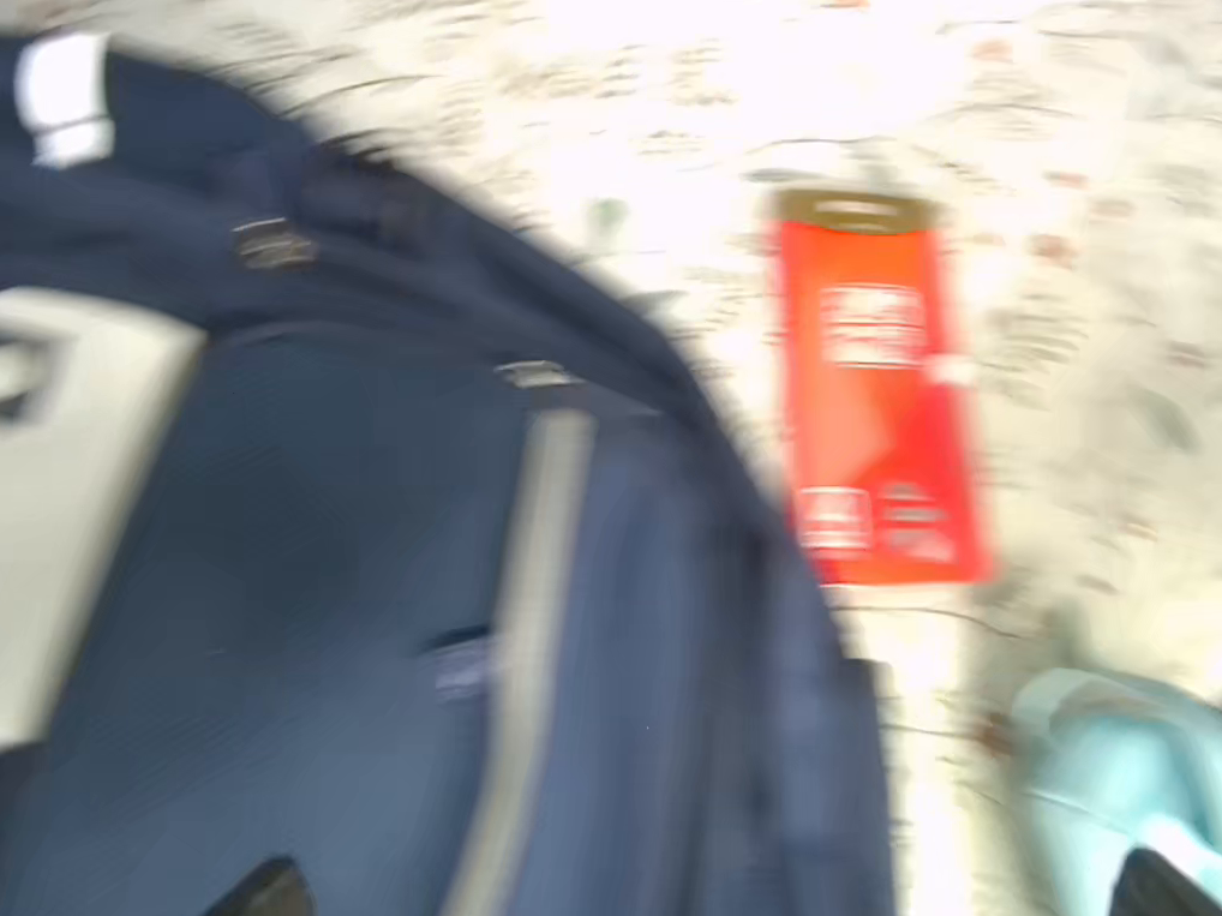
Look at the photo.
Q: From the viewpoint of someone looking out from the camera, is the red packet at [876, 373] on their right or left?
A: Right
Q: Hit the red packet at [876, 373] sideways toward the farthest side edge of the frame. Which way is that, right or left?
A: Left
